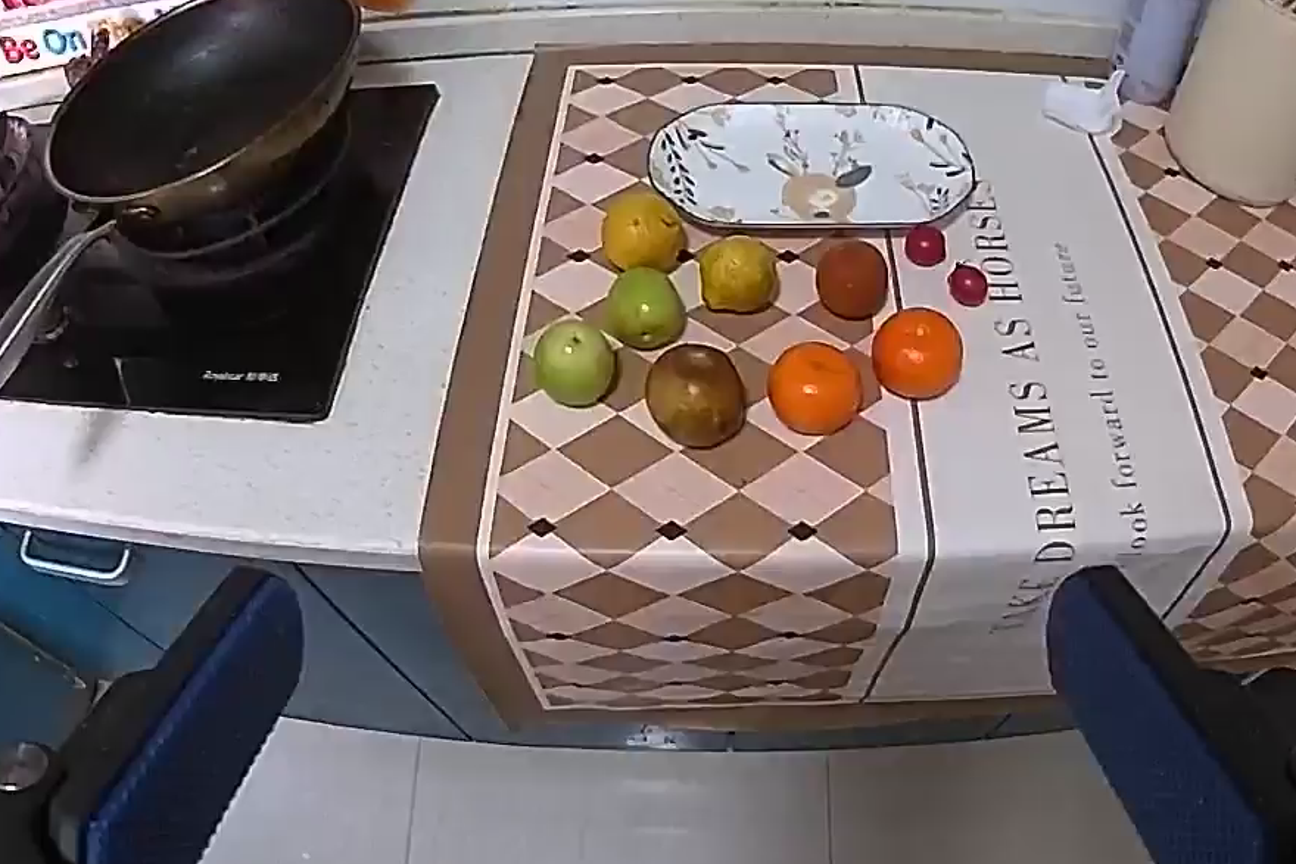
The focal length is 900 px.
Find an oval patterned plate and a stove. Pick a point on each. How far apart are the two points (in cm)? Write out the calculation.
Oval patterned plate: at (734, 165), depth ≈ 78.0 cm
Stove: at (234, 324), depth ≈ 68.7 cm
Offset across the image ≈ 43.9 cm
Depth offset = 78.0 - 68.7 = 9.3 cm
Total distance = sqrt(offset across the image^2 + depth offset^2) = sqrt(43.9^2 + 9.3^2) = 44.9 cm
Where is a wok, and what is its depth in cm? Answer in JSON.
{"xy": [186, 125], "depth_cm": 76.6}
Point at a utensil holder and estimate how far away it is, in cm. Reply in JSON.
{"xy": [1265, 78], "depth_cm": 65.0}
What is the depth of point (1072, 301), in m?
0.677
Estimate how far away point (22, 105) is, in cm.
94.9
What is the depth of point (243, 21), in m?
0.772
